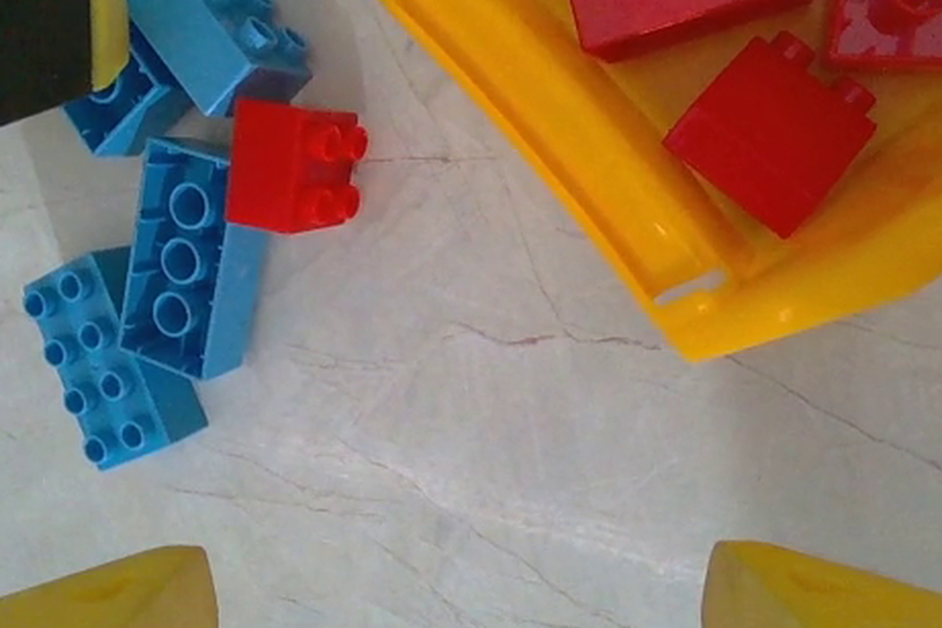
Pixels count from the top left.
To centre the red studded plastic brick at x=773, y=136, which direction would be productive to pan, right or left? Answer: right
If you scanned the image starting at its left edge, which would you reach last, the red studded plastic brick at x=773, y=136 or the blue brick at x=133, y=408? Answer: the red studded plastic brick
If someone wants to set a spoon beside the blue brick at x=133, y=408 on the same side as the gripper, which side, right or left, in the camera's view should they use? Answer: right
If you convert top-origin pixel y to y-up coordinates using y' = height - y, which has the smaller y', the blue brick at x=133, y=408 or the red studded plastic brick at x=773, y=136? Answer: the blue brick
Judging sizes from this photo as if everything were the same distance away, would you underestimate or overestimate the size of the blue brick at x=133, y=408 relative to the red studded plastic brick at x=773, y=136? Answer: underestimate
